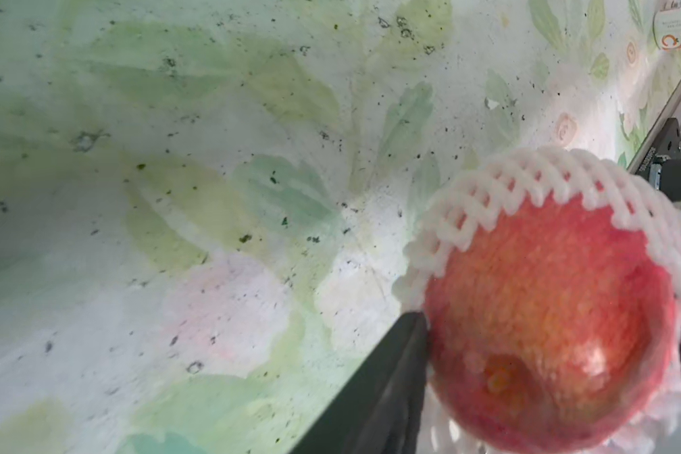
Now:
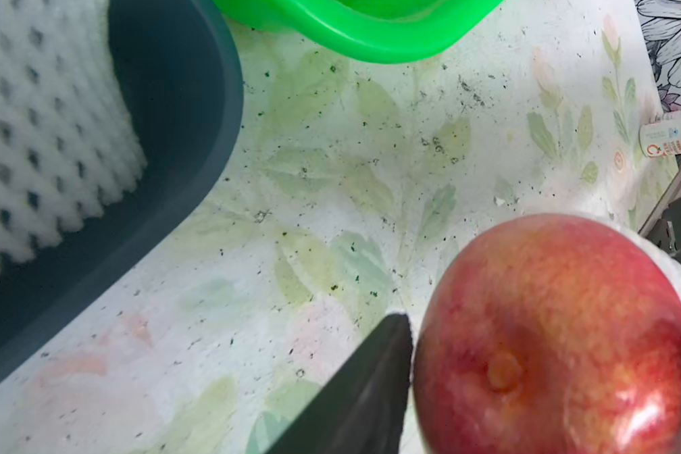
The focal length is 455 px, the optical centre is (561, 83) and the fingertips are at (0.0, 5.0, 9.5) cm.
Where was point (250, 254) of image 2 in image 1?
[72, 204]
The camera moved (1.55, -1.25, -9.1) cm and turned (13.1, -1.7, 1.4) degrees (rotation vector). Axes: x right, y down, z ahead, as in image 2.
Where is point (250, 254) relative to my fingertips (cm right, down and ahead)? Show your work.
Same point in image 1: (72, 204)
Lens distortion: small
Without the rotation = (72, 204) rotated by (-13.1, 1.7, -1.4) degrees = (60, 332)
Parallax in x = 60 - 250 = -190 px
Pixels from centre = 60 - 561 = -501 px
Depth = (focal length · move right - pixels from centre · move ahead) / parallax = (455 · 1.55 - (-501) · (-9.1)) / (-190) = (705.25 - 4559.1) / (-190) = -3853.85 / (-190) = 20.3 cm
Right of the camera ≈ -13.8 cm
Down from the camera ≈ 7.2 cm
From the fingertips = (right, down, depth) - fingertips = (-13.8, 7.2, 20.3) - (0.0, 5.0, 9.5) = (-13.8, 2.2, 10.8) cm
Would closing now pinch that exact spot? no
